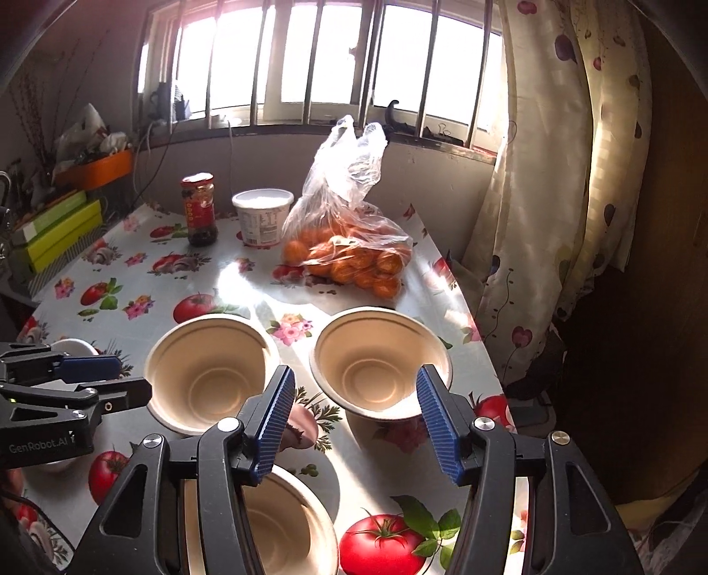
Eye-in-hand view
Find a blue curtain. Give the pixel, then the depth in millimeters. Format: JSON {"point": null, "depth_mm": null}
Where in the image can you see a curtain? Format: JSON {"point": [552, 176]}
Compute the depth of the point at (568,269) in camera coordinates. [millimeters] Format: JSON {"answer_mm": 378}
